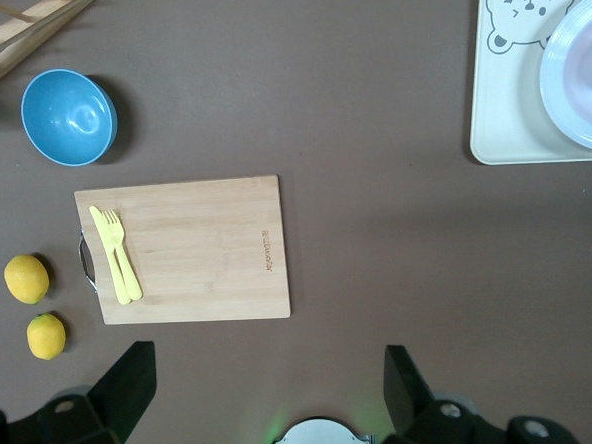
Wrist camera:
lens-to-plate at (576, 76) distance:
541 millimeters
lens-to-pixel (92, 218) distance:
630 millimeters
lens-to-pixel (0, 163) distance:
629 millimeters
